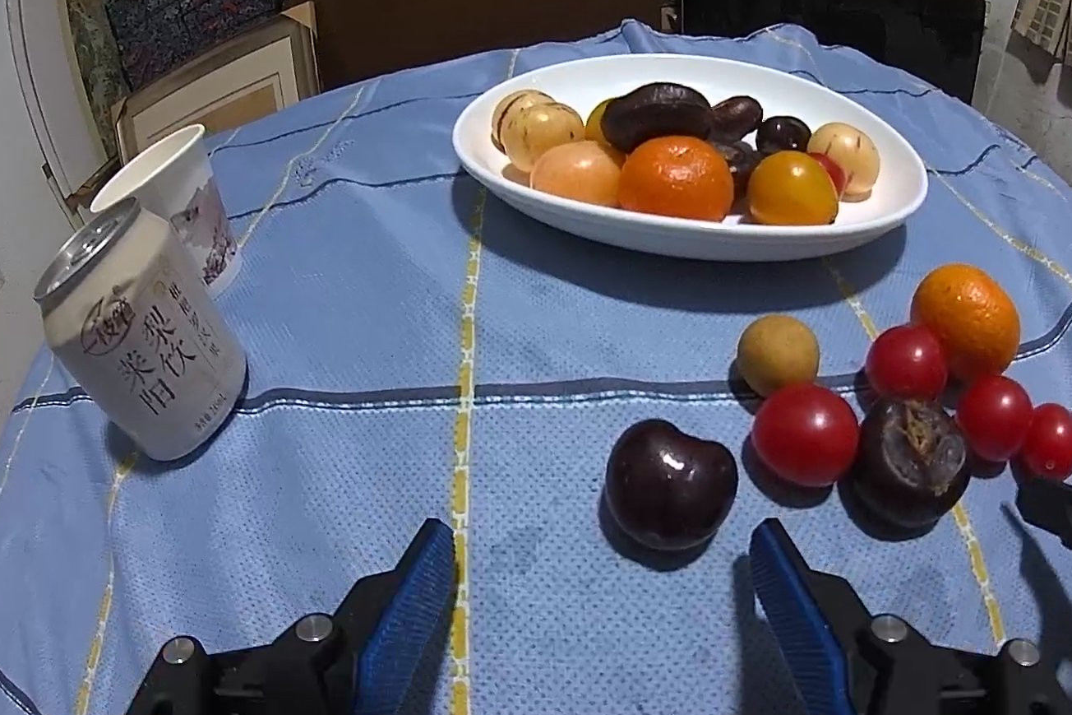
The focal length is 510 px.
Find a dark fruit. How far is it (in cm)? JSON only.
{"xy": [670, 487], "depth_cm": 11.7}
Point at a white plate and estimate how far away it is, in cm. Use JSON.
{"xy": [583, 82], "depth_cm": 30.2}
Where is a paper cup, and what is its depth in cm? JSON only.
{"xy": [195, 205], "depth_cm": 17.2}
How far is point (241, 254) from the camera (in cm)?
22.9
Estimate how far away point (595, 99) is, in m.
0.302
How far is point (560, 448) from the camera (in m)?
0.151
